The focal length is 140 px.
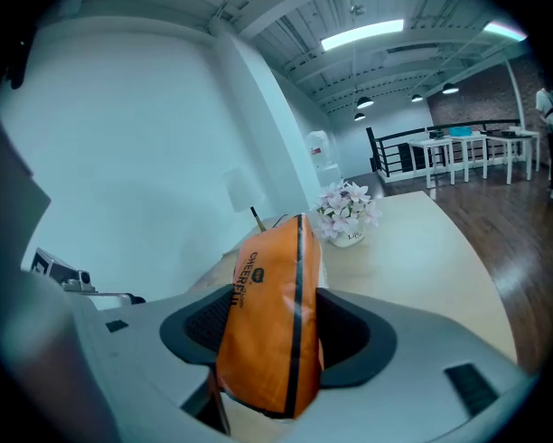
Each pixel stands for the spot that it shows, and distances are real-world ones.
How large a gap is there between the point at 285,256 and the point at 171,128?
2.914ft

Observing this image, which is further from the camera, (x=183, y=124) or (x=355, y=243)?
(x=183, y=124)

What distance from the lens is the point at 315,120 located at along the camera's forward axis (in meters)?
3.163

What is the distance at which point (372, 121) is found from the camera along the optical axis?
3.465 meters

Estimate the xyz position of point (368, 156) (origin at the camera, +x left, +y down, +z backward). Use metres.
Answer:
(-3.215, -2.252, -3.969)

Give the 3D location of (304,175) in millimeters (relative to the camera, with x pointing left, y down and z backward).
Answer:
(-247, -410, -1172)

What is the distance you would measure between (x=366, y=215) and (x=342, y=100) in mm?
5626

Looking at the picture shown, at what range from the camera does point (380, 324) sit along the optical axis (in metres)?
0.048

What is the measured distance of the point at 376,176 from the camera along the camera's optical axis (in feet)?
10.266

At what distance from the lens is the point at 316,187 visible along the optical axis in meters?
1.408

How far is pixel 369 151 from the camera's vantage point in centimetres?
389.2

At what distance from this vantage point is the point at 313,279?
4.00 inches

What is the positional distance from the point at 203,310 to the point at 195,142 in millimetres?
891

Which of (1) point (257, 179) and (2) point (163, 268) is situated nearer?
(2) point (163, 268)

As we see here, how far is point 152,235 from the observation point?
463 millimetres

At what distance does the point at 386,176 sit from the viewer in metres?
2.475

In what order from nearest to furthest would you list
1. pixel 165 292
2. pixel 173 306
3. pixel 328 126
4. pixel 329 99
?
pixel 173 306 → pixel 165 292 → pixel 329 99 → pixel 328 126

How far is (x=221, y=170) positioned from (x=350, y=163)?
4912 millimetres

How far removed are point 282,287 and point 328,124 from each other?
5.855 metres

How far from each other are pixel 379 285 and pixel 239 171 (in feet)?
1.954

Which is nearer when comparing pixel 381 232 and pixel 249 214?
pixel 381 232

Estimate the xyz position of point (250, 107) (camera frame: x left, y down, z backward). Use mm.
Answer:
(213, -948, -918)

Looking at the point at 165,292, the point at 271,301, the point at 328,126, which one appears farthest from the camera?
the point at 328,126
